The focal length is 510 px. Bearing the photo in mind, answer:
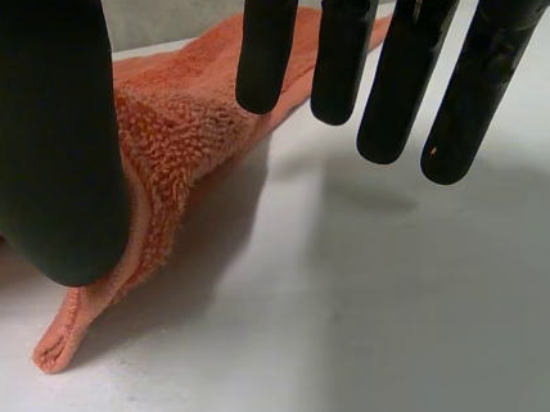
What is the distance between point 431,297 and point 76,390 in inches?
3.19

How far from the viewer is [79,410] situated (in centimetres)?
10.2

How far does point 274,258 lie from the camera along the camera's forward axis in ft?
0.454

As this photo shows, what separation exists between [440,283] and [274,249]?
4.5cm

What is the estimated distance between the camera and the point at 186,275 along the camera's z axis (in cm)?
13.6

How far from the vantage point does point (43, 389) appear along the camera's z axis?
0.108m

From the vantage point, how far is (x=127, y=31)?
646mm

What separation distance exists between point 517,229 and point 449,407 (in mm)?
60

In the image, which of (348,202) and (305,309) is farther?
(348,202)

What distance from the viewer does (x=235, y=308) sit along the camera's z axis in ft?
0.401

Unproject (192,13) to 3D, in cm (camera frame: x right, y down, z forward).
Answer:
(-10.2, -23.7, 62.6)

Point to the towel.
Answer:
(175,132)

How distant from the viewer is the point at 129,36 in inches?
25.54

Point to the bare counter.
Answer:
(438, 362)

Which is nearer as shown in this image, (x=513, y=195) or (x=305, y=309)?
(x=305, y=309)

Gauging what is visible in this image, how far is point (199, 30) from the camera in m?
0.634

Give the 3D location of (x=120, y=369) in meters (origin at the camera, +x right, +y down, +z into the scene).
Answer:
(-0.034, 0.036, 0.109)

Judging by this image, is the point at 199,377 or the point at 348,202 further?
the point at 348,202

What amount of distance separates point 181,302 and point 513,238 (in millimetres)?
87
